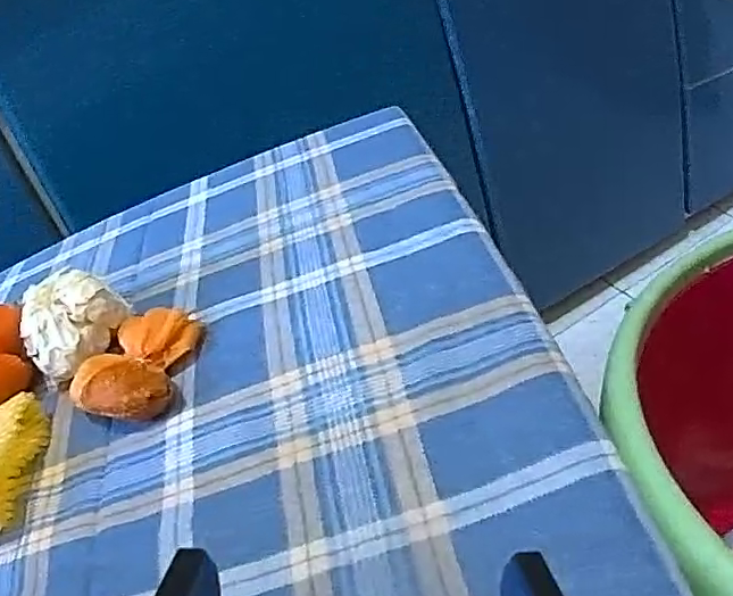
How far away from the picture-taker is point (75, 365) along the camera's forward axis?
309 mm

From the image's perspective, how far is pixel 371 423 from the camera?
0.25m

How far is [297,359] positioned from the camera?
0.29 metres

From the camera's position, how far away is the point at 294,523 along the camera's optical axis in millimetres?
222

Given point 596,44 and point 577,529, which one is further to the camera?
point 596,44

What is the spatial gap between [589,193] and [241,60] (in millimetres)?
537

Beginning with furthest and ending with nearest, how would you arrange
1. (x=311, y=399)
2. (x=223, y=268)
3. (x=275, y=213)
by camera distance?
(x=275, y=213) > (x=223, y=268) > (x=311, y=399)

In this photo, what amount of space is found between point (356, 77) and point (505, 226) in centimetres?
30.7

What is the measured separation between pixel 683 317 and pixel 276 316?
18.6 cm

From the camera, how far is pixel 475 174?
85.9 cm

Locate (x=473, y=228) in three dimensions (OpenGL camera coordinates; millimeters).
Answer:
(50, 34, -329)

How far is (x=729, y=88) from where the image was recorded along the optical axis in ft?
3.27

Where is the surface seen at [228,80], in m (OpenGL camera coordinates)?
(-0.136, 0.221, -0.669)

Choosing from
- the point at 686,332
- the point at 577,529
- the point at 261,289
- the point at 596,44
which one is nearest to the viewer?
the point at 577,529

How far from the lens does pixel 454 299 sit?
0.952 feet

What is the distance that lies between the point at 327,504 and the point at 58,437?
152mm

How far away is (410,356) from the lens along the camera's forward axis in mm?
271

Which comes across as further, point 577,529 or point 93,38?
point 93,38

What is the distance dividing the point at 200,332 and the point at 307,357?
64mm

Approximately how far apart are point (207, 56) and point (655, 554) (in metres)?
0.61

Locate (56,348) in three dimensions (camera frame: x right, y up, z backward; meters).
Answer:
(-0.147, -0.021, -0.307)

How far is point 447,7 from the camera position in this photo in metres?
0.74
